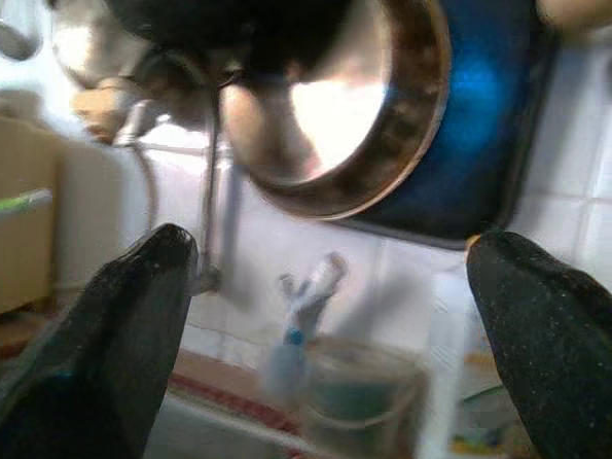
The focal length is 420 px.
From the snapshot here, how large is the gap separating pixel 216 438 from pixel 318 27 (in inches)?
17.41

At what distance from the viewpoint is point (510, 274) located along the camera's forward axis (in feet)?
0.273

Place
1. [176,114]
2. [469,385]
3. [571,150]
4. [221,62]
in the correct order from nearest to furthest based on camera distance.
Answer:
[469,385], [571,150], [221,62], [176,114]

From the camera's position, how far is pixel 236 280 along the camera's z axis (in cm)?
54.4

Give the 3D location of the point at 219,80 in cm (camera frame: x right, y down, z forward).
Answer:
(-10.0, -17.1, 47.4)

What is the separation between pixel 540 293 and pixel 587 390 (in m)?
0.017

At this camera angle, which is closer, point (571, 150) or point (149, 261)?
point (149, 261)

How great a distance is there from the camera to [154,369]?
0.244 feet

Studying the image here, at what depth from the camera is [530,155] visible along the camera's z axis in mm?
390

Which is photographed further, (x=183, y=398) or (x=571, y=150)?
(x=183, y=398)

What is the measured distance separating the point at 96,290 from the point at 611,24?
0.442m

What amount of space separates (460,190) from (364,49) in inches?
6.15

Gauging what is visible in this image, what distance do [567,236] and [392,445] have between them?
262mm

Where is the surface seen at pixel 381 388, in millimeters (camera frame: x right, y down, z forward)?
(68, 145, 380)

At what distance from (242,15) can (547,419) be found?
38.0 cm

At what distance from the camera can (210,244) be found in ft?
1.732

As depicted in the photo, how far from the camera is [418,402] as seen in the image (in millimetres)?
393

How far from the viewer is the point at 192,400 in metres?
0.471

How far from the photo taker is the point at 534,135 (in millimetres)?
393

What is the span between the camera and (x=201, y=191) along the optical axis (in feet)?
1.816

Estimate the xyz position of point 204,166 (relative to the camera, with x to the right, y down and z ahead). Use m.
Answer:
(-0.136, -0.084, 0.551)

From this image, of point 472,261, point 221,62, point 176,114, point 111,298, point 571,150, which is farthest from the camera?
point 176,114
